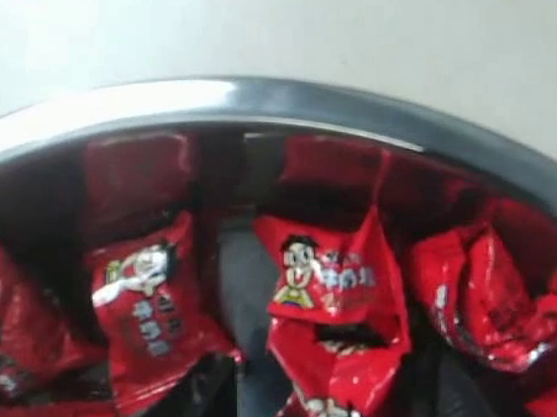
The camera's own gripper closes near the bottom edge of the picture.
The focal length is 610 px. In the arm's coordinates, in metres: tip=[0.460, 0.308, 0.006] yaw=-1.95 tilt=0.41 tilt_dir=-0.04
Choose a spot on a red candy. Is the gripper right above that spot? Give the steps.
Red candy: pixel (342, 391)
Spot straight below the gripper: (340, 397)
Offset right in the picture ≈ 0.001 m
Offset up in the picture ≈ 0.003 m
Picture right, in the arm's axes = (cos(yaw), sin(yaw)) = (cos(-1.95), sin(-1.95)) = (-0.370, -0.929)
Picture up, in the arm's axes = (-sin(yaw), cos(yaw)) = (0.929, -0.370)
Move = offset right × picture right + offset up × picture up = 0.001 × (-0.370, -0.929) + 0.003 × (0.929, -0.370) = (0.002, -0.002) m
Target = tip + move = (0.460, 0.308) + (0.002, -0.002) = (0.462, 0.306) m
Length of the move = √(0.002² + (-0.002)²) = 0.003 m
Lined up (within 0.02 m)? 0.003 < 0.02, so yes
